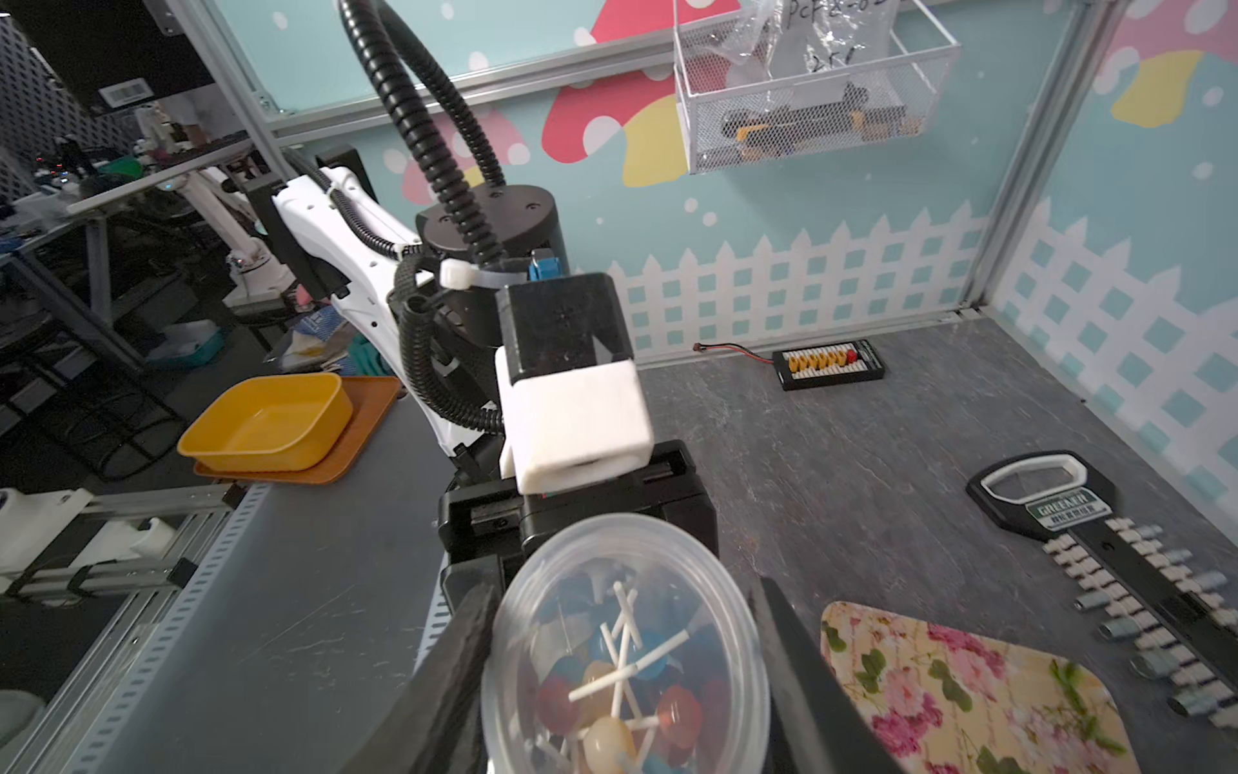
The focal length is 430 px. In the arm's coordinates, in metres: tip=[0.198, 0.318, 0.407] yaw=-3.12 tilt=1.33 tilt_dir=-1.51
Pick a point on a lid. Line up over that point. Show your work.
Lid: at (624, 604)
Where the gripper would land: (611, 622)
Gap right in the image ~ 0.004 m
Gap up in the image ~ 0.002 m
Image right, in the arm's axes = (cos(yaw), sin(yaw)) = (cos(-3.12), sin(-3.12)) = (-1.000, -0.022)
Image up, in the arm's axes = (-sin(yaw), cos(yaw)) = (0.022, -1.000)
Move = gap right * image right + gap up * image up = 0.004 * (-1.000, -0.022) + 0.002 * (0.022, -1.000) = (-0.004, -0.002) m
Target = tip + move = (0.198, 0.318) + (-0.004, -0.002) = (0.194, 0.316) m
Length of the move = sqrt((-0.004)**2 + (-0.002)**2) = 0.004 m
Lined up already (within 0.02 m)? 0.004 < 0.02, so yes
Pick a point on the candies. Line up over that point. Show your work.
Candies: at (676, 715)
Where the gripper would land: (611, 622)
Gap right in the image ~ 0.013 m
Gap up in the image ~ -0.015 m
Image right, in the arm's axes = (cos(yaw), sin(yaw)) = (cos(-3.12), sin(-3.12)) = (-1.000, -0.022)
Image up, in the arm's axes = (-sin(yaw), cos(yaw)) = (0.022, -1.000)
Move = gap right * image right + gap up * image up = 0.013 * (-1.000, -0.022) + (-0.015) * (0.022, -1.000) = (-0.013, 0.015) m
Target = tip + move = (0.198, 0.318) + (-0.013, 0.015) = (0.185, 0.333) m
Length of the move = sqrt((-0.013)**2 + 0.015**2) = 0.01985 m
Lined up already (within 0.02 m)? 0.01985 < 0.02, so yes
